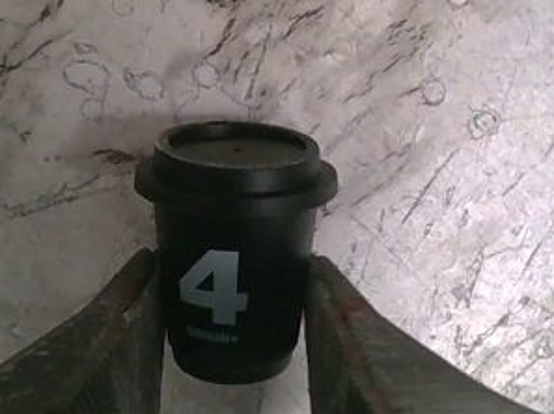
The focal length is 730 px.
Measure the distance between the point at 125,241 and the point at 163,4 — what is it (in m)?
0.050

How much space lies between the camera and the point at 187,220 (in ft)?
0.411

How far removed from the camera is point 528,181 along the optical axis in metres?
0.155

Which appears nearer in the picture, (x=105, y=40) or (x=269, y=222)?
(x=269, y=222)

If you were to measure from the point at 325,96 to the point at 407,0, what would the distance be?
25mm

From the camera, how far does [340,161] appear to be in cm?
15.3

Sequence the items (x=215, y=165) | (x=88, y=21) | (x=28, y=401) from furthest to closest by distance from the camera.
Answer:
(x=88, y=21) → (x=215, y=165) → (x=28, y=401)

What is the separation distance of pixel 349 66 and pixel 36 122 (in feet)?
0.218

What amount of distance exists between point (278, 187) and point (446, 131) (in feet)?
0.156

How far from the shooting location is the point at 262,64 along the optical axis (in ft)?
0.492

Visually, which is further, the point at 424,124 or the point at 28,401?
the point at 424,124

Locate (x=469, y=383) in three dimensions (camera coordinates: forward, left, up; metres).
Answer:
(0.085, -0.022, -0.020)

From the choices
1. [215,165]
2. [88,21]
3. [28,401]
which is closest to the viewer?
[28,401]

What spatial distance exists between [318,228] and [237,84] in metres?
0.034

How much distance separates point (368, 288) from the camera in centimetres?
15.7

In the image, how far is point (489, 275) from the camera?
15.7 centimetres

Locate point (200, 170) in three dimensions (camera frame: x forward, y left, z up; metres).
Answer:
(0.121, 0.013, 0.006)

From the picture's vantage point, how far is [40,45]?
0.148m

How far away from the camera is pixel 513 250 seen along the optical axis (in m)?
0.157

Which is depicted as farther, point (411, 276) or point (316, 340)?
point (411, 276)

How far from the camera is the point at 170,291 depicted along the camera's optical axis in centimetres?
13.3

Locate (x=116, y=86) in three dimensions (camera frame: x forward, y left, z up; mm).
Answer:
(150, 33, 25)

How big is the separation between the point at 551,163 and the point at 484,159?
14 mm
